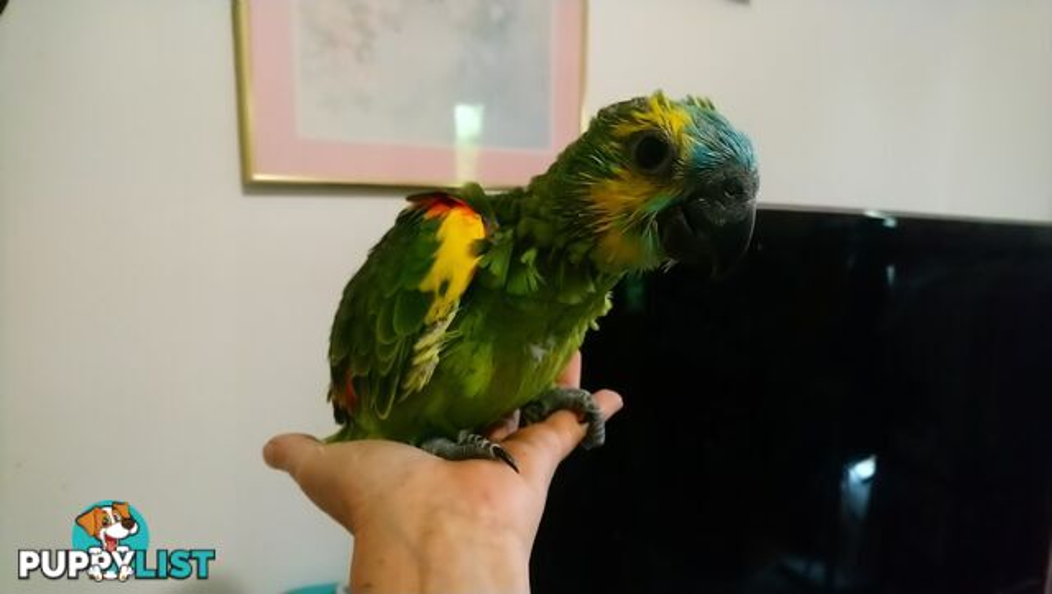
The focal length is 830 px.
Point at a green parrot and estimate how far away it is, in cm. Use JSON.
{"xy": [530, 277], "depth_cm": 31.9}
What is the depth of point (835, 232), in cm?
42.1
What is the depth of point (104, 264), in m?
0.417
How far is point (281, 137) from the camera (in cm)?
43.6
